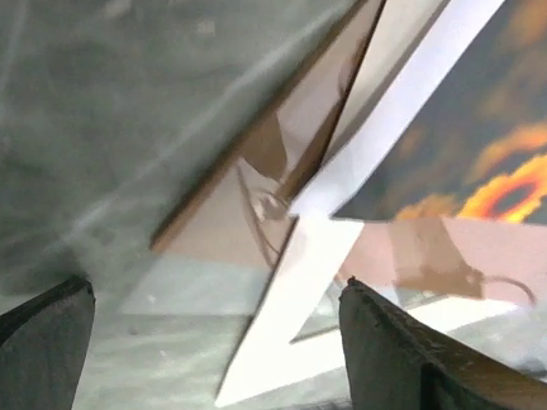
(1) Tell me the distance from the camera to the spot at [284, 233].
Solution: 16.5 centimetres.
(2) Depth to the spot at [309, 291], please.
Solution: 20.5 centimetres.
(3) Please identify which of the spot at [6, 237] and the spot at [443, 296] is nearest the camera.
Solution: The spot at [6, 237].
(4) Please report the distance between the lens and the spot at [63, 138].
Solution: 10.5 centimetres.
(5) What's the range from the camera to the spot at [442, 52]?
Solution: 12.9 centimetres.
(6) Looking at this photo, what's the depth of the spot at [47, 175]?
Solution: 11.0 centimetres.
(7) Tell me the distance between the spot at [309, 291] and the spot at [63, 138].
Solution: 12.2 centimetres.
